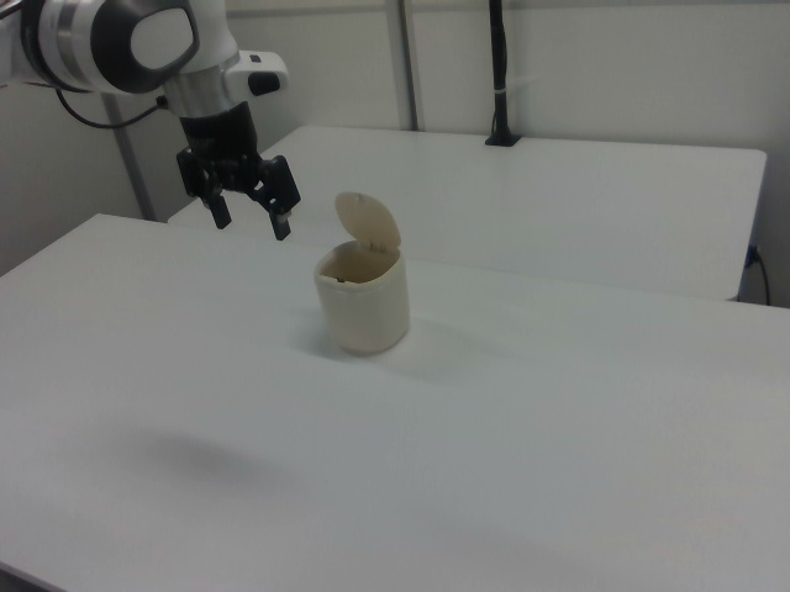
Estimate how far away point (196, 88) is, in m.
0.757
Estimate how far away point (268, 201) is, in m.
0.852
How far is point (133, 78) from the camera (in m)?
0.671
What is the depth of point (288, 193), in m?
0.855
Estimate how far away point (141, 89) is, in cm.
68.9
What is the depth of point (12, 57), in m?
0.693
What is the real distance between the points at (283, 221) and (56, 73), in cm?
28.1
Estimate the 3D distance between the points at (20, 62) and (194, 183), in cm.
24.0
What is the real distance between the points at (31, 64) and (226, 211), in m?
0.286
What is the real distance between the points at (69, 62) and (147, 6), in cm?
8.7
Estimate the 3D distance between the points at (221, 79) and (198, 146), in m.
0.083
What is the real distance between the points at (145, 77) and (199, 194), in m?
0.246
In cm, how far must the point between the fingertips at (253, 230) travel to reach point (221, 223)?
4.4
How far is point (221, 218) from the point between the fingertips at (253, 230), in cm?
4.5
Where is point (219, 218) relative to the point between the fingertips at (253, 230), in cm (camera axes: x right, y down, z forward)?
-4.4, -1.4, 0.6
